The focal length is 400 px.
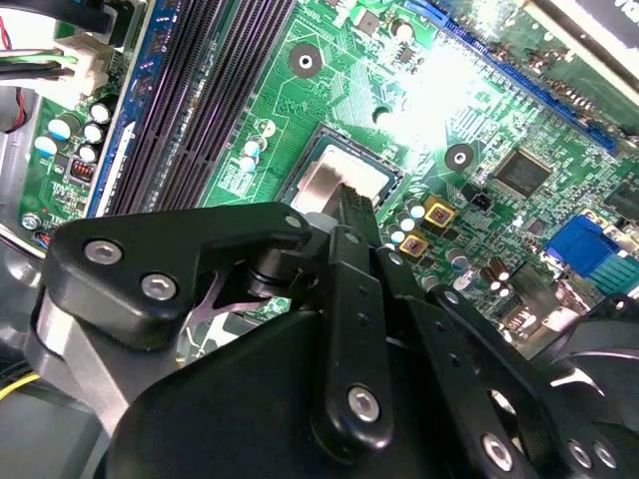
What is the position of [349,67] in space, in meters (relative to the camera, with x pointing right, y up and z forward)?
(0.012, 0.064, 0.148)

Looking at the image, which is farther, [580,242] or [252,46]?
[580,242]

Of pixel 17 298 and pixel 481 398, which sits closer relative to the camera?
pixel 481 398

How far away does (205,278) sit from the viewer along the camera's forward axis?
3.96 inches

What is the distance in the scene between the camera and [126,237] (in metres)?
0.08

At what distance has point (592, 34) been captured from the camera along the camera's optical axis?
0.261 feet

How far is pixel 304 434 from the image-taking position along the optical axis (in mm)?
61

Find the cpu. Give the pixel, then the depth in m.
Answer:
(329, 180), 0.165 m

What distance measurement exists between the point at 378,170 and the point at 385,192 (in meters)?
0.01

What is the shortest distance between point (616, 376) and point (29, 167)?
0.24m

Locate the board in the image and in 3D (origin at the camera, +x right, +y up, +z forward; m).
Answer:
(449, 100), at (0.052, 0.054, 0.155)

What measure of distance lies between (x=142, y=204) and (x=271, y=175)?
0.06 metres

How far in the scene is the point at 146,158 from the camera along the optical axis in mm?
158

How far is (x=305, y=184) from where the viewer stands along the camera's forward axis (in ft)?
0.55

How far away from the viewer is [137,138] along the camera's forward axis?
15.2cm

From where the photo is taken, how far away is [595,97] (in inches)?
4.04

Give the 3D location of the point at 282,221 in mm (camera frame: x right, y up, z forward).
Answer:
(-10, 4, 110)

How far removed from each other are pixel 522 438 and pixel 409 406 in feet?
0.13

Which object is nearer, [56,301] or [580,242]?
[56,301]
